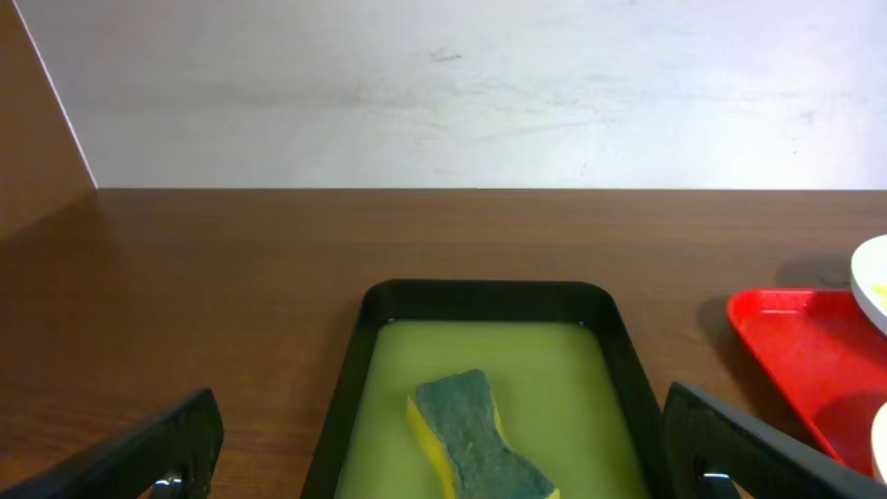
What is the depth gap between the gripper fingertips and the tray at (818, 345), along the approach direction only? Tell me briefly. It's 20.6 cm.
